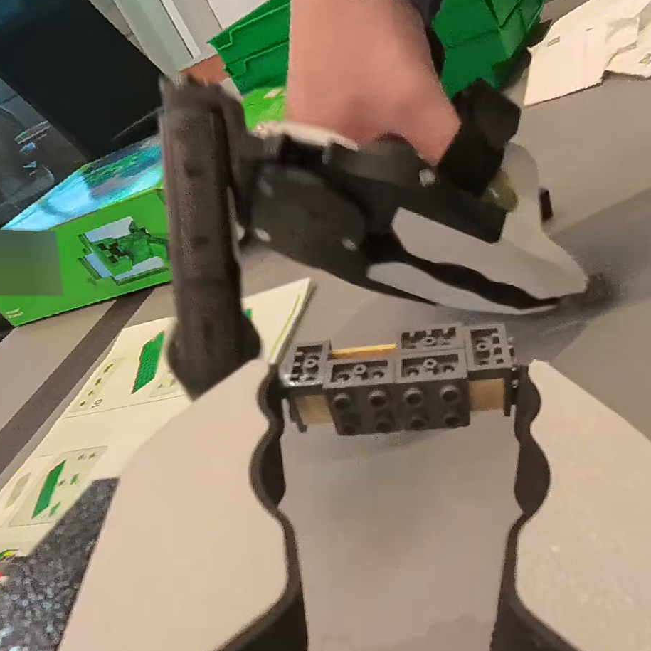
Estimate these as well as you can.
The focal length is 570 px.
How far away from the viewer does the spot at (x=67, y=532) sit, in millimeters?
83 mm

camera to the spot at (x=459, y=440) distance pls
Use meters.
0.23 m

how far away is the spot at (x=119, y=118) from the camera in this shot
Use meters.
1.45 m

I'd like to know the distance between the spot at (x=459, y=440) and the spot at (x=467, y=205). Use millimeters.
94 mm

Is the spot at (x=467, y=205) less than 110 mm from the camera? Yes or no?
no

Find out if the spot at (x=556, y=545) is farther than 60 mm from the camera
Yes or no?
yes

